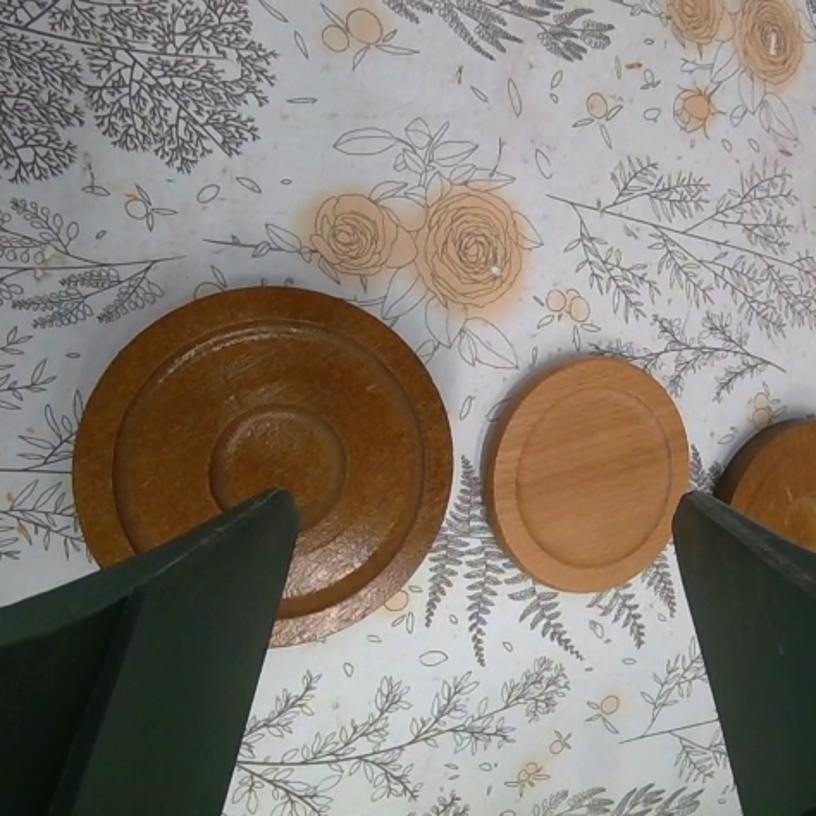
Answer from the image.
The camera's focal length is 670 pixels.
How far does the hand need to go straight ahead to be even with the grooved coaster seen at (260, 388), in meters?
About 0.054 m
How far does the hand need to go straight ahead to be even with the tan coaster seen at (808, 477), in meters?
About 0.091 m
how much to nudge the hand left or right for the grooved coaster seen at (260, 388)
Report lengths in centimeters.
6.7 cm to the left
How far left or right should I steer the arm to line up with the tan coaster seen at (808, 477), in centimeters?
14.3 cm to the right
